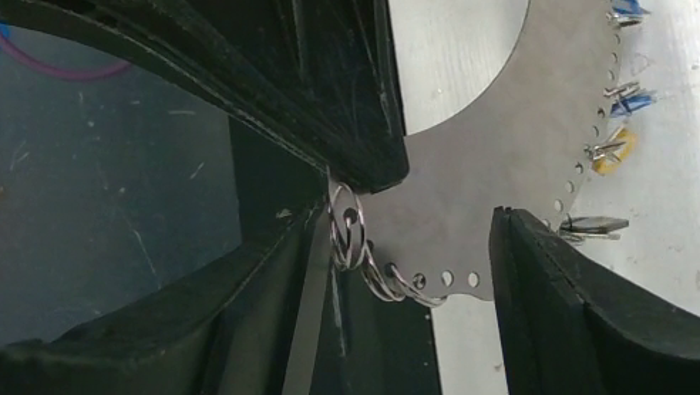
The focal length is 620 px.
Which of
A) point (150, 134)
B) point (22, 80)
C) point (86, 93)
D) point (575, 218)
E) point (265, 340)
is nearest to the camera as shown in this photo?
point (265, 340)

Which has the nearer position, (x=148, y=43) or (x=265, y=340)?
(x=265, y=340)

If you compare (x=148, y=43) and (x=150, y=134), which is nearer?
(x=148, y=43)

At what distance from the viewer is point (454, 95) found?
0.378 meters

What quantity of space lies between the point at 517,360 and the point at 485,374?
275 mm

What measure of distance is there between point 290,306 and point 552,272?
1.84 inches

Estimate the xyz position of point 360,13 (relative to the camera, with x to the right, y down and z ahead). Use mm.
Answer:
(3, -47, 155)

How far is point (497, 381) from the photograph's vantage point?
37.1 cm

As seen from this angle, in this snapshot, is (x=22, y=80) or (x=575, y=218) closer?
(x=575, y=218)

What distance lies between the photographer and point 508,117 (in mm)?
198

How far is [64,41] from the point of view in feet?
1.759

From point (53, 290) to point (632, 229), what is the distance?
458 millimetres

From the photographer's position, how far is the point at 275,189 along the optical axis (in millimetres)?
437

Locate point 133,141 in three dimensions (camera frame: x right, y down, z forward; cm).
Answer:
(-16.8, -4.5, 50.1)

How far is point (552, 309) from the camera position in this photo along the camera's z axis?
0.086 metres

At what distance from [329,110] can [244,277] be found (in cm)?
6.2

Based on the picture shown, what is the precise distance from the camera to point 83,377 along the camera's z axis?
46 millimetres

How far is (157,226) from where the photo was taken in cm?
49.1

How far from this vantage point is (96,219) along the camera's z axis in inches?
20.58

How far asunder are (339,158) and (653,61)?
0.824 ft

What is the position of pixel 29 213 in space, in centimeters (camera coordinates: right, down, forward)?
(-27.1, 1.2, 56.0)

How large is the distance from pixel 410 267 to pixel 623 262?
0.218m

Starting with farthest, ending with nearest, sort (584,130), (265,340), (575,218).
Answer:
(575,218) > (584,130) > (265,340)
